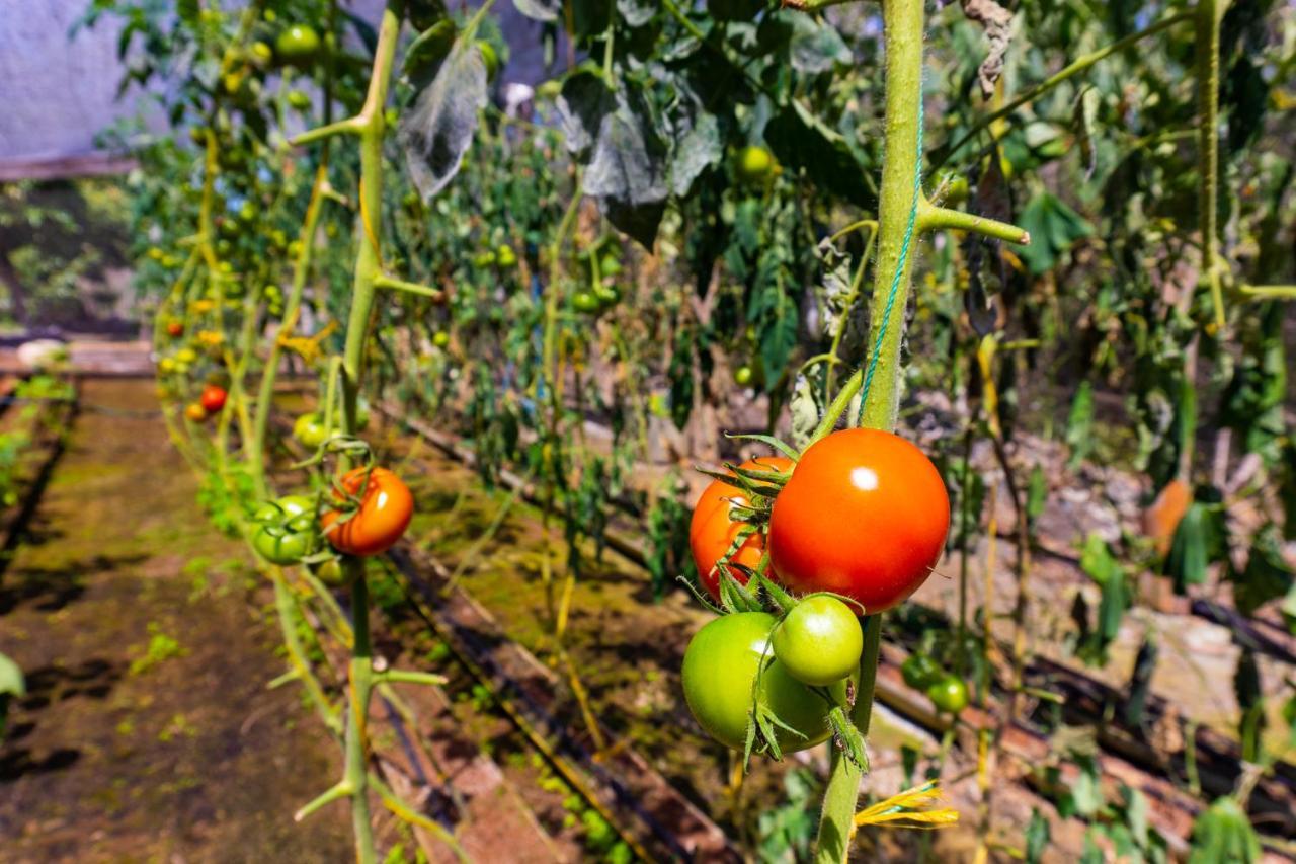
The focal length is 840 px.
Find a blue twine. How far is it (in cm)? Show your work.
Position in the image: (897, 263)
Endpoints: (859, 424), (920, 79)
Size in the image = √((920 - 859)² + (424 - 79)²) = 350 px
Actual size ≈ 14.4 cm
Depth = focal length × actual size / size in the image = 840 × 14.4 / 350 = 34.6 cm
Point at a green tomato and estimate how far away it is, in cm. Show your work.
Position in the image: (736, 679)
Endpoints: (691, 641), (824, 739)
Size in the image = √((824 - 691)² + (739 - 641)²) = 165 px
Actual size ≈ 7.1 cm
Depth = focal length × actual size / size in the image = 840 × 7.1 / 165 = 36.1 cm
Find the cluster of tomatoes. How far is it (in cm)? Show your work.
Position in the image: (820, 577)
Endpoints: (722, 740), (888, 433)
Size in the image = √((888 - 722)² + (740 - 433)²) = 349 px
Actual size ≈ 14.4 cm
Depth = focal length × actual size / size in the image = 840 × 14.4 / 349 = 34.7 cm
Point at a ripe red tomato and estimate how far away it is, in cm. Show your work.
Position in the image: (860, 519)
Endpoints: (778, 577), (935, 466)
Size in the image = √((935 - 778)² + (577 - 466)²) = 192 px
Actual size ≈ 7.8 cm
Depth = focal length × actual size / size in the image = 840 × 7.8 / 192 = 34.1 cm
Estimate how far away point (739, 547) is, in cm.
40.3
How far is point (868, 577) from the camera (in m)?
0.340
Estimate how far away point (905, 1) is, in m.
0.349
